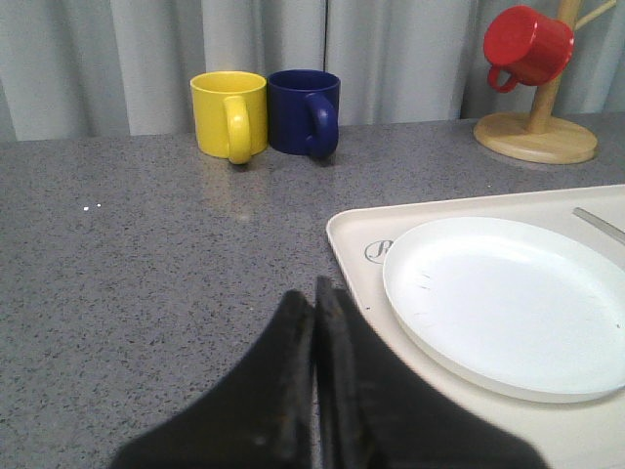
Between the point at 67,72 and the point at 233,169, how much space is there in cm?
24.3

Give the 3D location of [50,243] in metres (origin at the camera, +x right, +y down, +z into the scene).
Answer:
(-0.227, 0.027, 0.417)

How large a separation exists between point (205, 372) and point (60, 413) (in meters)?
0.083

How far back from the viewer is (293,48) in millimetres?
609

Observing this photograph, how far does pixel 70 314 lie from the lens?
0.344 m

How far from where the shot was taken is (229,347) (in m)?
0.319

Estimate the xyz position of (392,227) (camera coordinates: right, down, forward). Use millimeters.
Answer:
(74, 13, 449)

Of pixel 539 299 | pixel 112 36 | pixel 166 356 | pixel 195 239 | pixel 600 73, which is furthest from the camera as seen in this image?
pixel 600 73

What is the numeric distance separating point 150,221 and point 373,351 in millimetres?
399

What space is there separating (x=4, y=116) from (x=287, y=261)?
432 millimetres

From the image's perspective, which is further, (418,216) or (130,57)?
(130,57)

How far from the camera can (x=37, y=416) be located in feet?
0.898

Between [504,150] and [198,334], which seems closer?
[198,334]

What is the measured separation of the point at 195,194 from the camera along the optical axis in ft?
1.628

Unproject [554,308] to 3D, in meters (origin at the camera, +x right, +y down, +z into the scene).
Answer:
(0.177, 0.070, 0.355)

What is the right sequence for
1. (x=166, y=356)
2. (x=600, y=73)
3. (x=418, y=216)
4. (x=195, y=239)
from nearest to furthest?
1. (x=166, y=356)
2. (x=195, y=239)
3. (x=418, y=216)
4. (x=600, y=73)

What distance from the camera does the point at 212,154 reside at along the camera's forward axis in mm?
576

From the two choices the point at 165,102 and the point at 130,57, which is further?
the point at 165,102

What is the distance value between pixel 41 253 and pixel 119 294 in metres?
0.097

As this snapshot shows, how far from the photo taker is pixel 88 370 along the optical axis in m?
0.302

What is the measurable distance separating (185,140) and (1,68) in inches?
8.50

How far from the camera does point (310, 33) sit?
600 mm

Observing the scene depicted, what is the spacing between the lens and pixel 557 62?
20.53 inches
